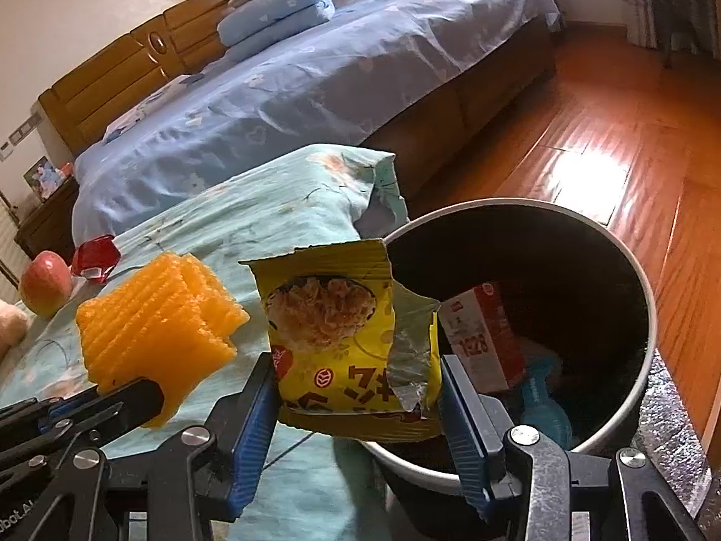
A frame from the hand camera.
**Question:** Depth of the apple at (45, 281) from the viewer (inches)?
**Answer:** 15.5 inches.

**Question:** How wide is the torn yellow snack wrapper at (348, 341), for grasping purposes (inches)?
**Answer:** 1.8 inches.

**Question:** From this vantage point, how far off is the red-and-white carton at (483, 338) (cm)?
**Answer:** 27.9 centimeters.

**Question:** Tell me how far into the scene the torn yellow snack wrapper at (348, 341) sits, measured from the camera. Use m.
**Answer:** 0.101 meters.

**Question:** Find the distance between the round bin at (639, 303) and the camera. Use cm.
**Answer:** 17.5 centimeters.

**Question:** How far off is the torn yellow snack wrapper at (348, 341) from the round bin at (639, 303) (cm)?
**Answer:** 18.0 centimeters.

